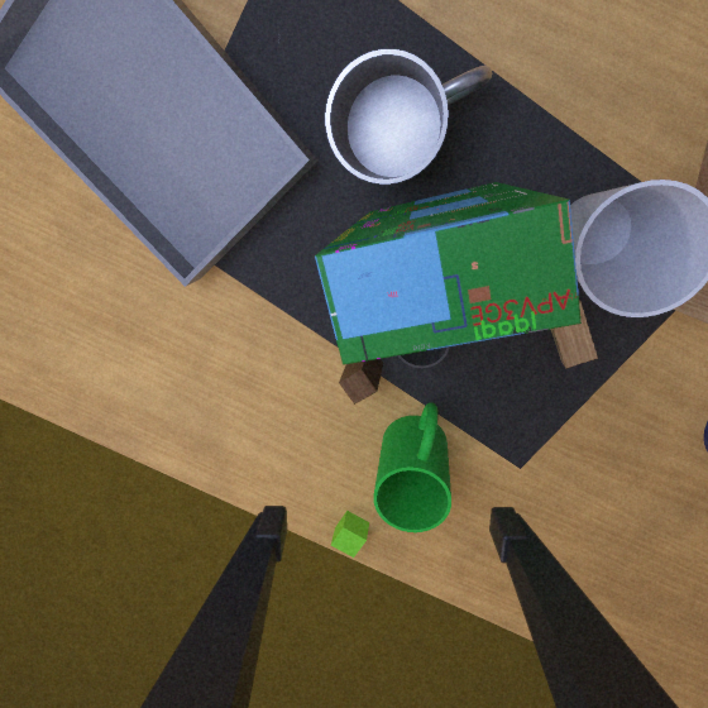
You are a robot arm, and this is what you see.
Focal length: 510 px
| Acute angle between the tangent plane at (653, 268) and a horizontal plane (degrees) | 83 |
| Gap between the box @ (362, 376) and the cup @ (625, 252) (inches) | 7.0 |
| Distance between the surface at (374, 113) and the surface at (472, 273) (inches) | 10.0 |
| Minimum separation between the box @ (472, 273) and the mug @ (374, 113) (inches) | 0.8 |
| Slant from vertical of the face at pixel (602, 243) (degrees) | 90 |
